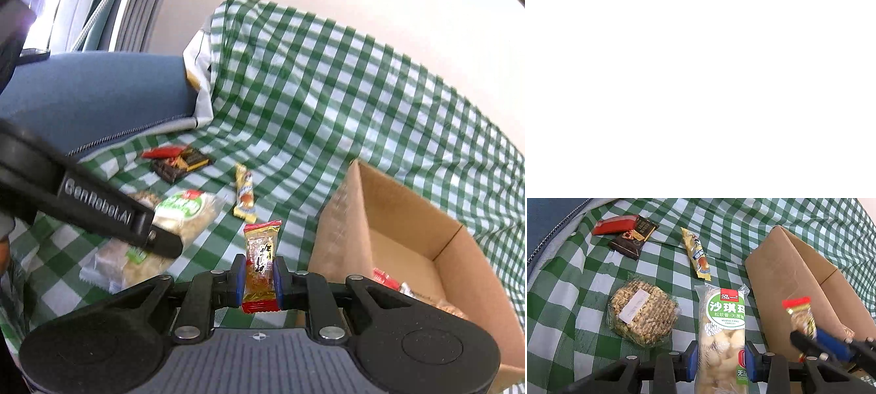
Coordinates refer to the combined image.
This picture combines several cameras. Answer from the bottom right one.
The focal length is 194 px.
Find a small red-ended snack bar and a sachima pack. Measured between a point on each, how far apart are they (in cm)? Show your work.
Small red-ended snack bar: at (799, 317), depth ≈ 18.5 cm
Sachima pack: at (721, 333), depth ≈ 15.0 cm
Offset in the image plane ≈ 8.0 cm
Depth offset = 18.5 − 15.0 = 3.5 cm
Straight-line distance = √(offset in the image plane² + depth offset²) = √(8.0² + 3.5²) = 8.7 cm
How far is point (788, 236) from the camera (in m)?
0.429
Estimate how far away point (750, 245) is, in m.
0.563
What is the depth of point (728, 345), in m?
0.145
